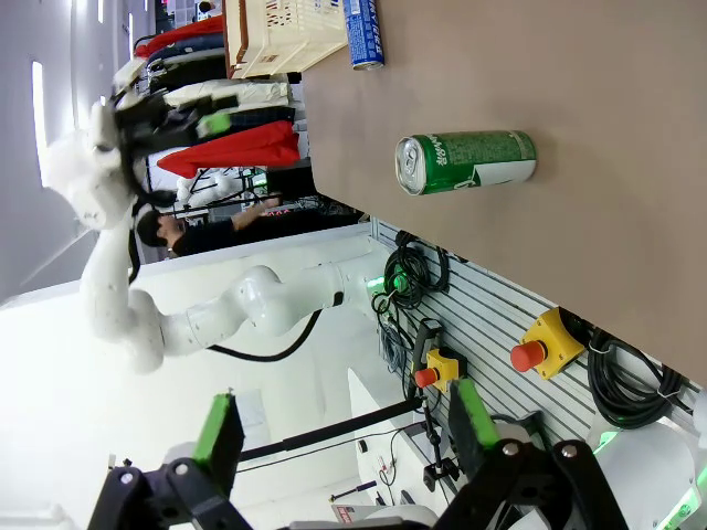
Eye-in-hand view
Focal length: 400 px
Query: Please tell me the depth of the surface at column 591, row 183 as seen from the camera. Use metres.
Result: 0.294 m
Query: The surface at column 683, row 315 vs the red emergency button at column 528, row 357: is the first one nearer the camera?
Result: Yes
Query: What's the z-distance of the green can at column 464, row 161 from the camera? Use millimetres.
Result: 321 mm
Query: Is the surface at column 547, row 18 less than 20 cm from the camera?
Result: No
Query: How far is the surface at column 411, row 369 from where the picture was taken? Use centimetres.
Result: 96.6 cm
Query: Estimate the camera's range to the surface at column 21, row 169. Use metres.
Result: 2.162 m
